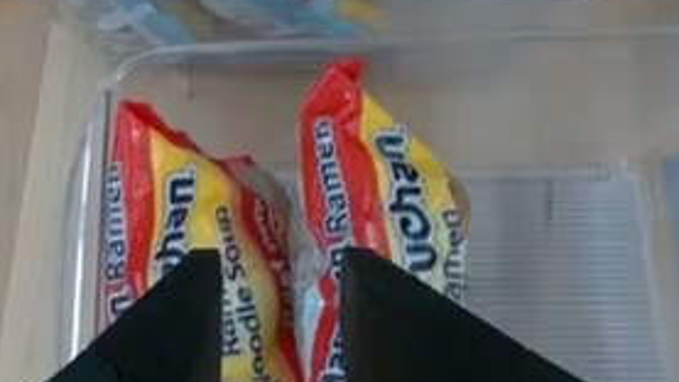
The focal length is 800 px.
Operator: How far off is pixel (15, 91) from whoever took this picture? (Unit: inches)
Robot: ~14.7 inches
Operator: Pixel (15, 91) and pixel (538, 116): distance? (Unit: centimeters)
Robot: ~25.0 centimeters
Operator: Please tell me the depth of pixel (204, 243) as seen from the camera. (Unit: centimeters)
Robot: ~27.8 centimeters
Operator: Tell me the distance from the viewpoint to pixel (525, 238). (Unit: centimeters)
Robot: ~36.7 centimeters
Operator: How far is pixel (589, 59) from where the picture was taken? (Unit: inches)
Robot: ~12.1 inches
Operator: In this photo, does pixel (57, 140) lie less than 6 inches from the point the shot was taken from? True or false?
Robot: false
